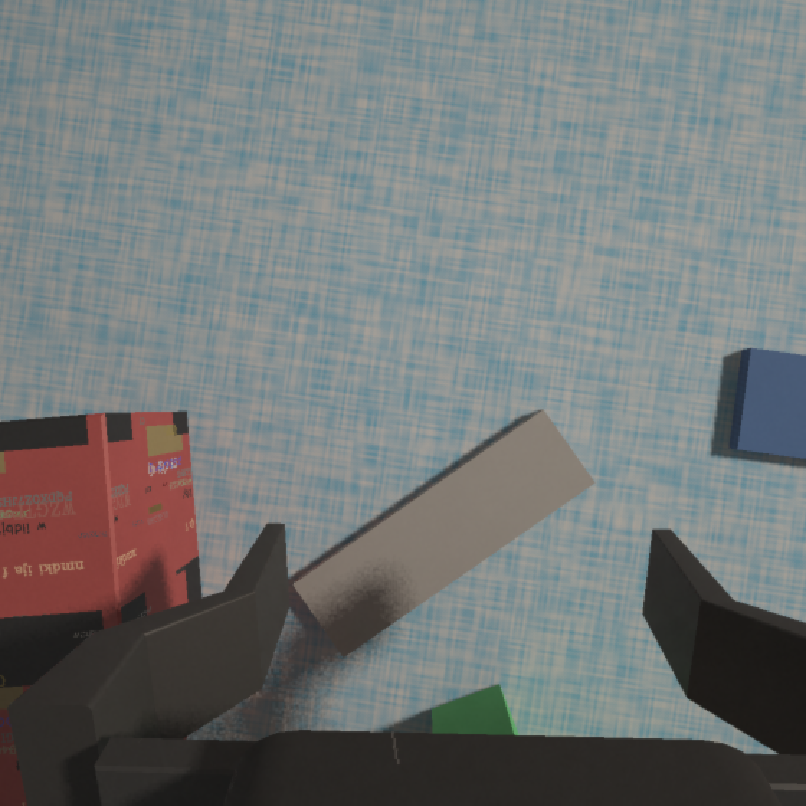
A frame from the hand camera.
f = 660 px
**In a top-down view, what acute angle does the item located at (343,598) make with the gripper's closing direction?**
36 deg

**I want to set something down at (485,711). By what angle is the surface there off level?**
90 deg

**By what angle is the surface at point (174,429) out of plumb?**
0 deg

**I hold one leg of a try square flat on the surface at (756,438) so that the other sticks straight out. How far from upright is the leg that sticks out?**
0 deg

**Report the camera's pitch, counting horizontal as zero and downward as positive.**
89 deg

